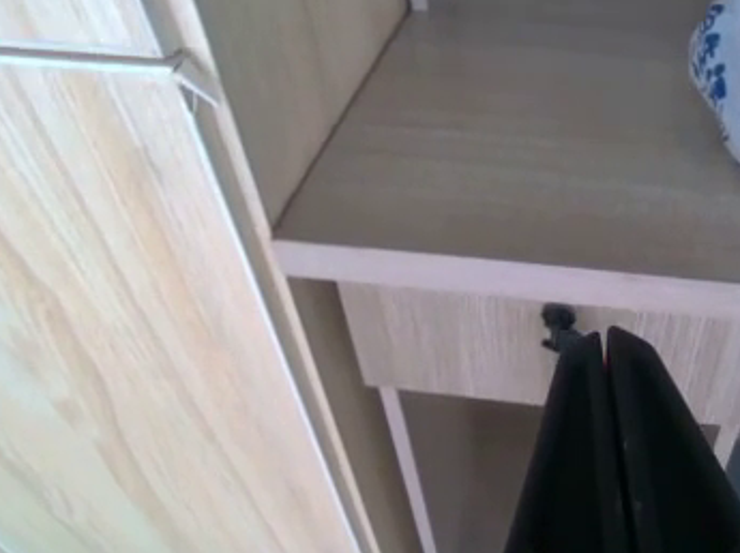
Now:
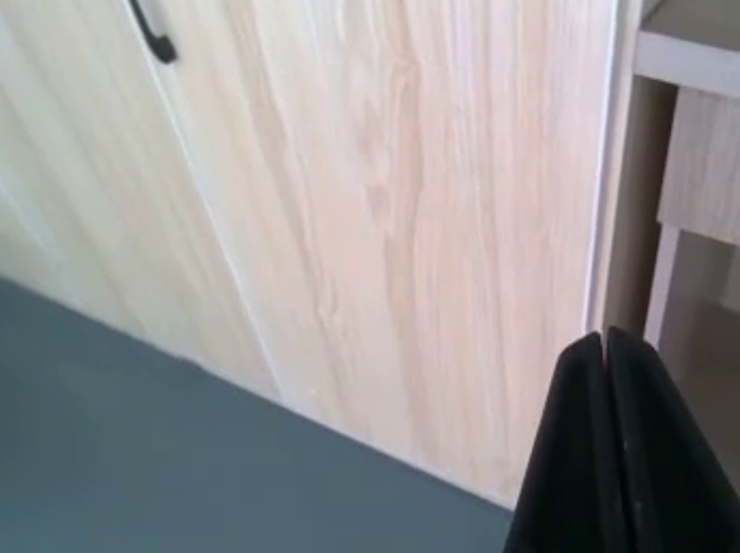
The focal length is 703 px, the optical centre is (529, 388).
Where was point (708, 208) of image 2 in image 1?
[409, 370]
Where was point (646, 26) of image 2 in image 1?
[277, 236]
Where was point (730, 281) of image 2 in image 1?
hidden
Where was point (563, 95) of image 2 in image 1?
[218, 303]
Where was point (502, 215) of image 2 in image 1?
[206, 408]
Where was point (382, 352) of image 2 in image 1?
[139, 536]
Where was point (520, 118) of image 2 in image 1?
[184, 327]
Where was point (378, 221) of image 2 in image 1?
[77, 432]
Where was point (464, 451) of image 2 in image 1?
out of view
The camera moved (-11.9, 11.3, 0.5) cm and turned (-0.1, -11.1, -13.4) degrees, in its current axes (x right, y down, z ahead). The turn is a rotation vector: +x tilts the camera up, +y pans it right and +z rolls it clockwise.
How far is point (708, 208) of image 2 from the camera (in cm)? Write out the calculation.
In image 1: (409, 370)
Lens distortion: small
With the camera's turn undone = (409, 370) rotated by (0.1, 11.1, 13.4) degrees = (553, 358)
Disparity in x = 553 - 708 = -155 px
Pixels from centre = 553 - 529 = 24 px
Depth = (focal length * move right - pixels from centre * move ahead) / disparity = (703 * (-11.9) - 24 * 0.5) / (-155) = (-8365.7 - 12) / (-155) = -8377.7 / (-155) = 54.0 cm
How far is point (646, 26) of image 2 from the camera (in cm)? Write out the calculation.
In image 1: (277, 236)
Lens distortion: small
With the camera's turn undone = (277, 236) rotated by (0.1, 11.1, 13.4) degrees = (461, 205)
Disparity in x = 461 - 646 = -185 px
Pixels from centre = 461 - 529 = -68 px
Depth = (focal length * move right - pixels from centre * move ahead) / disparity = (703 * (-11.9) - (-68) * 0.5) / (-185) = (-8365.7 - (-34)) / (-185) = -8331.7 / (-185) = 45.0 cm
